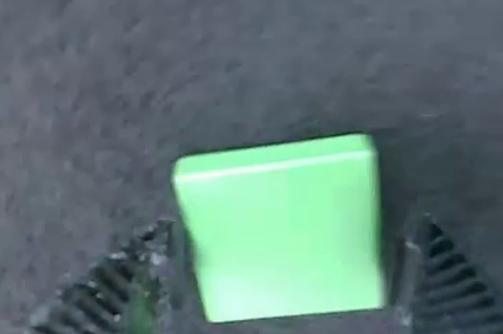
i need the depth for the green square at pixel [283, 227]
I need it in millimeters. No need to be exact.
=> ~118 millimetres
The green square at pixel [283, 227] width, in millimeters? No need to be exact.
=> ~36 millimetres
